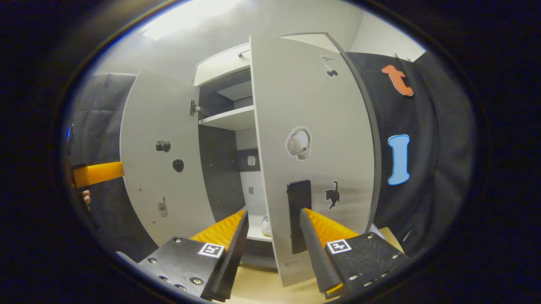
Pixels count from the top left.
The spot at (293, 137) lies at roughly 0.224 m from the camera.
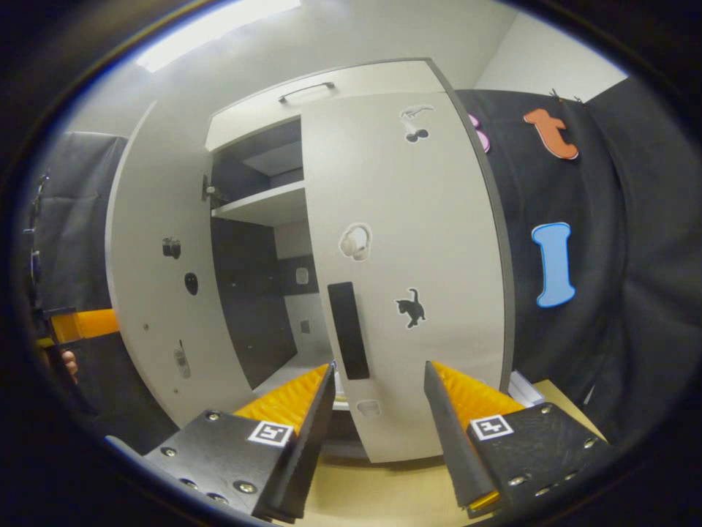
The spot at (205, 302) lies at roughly 0.366 m from the camera.
